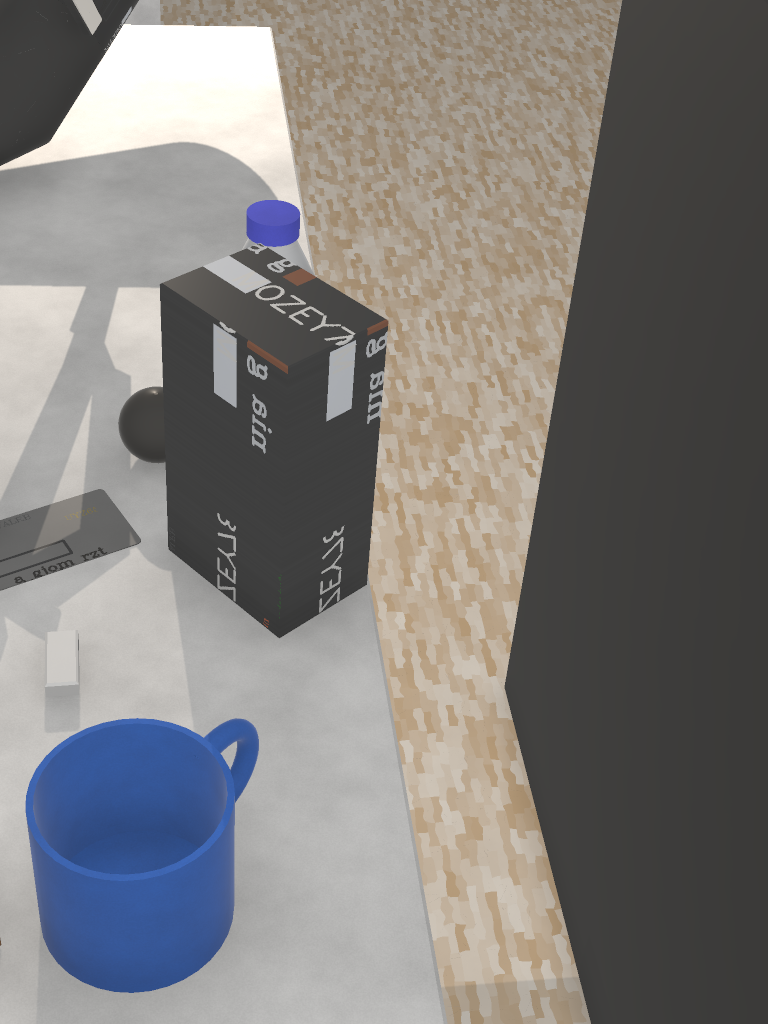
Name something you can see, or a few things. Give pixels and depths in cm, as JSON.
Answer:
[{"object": "mug", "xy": [136, 826], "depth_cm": 67.6}]

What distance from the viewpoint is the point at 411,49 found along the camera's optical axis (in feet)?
12.252

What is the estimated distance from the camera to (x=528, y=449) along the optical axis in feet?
8.162

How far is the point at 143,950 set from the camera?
1.976ft

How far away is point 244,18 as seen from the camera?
3814mm

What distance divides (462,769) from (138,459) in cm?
114.1

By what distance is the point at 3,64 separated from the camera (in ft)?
3.549

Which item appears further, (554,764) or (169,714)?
(554,764)

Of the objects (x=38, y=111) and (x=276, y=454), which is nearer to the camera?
(x=276, y=454)

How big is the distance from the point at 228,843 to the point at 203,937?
46 mm

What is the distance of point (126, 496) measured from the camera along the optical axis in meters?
0.866

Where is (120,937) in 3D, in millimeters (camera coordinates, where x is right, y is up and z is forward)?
(-105, -169, 595)

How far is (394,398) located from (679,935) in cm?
136.5

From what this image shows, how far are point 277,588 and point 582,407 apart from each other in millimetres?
923

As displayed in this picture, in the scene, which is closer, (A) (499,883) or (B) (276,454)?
(B) (276,454)

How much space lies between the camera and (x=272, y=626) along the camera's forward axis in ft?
2.572

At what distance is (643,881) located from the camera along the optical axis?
4.813 ft

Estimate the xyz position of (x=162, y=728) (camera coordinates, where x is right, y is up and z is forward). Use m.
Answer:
(-0.094, -0.092, 0.634)
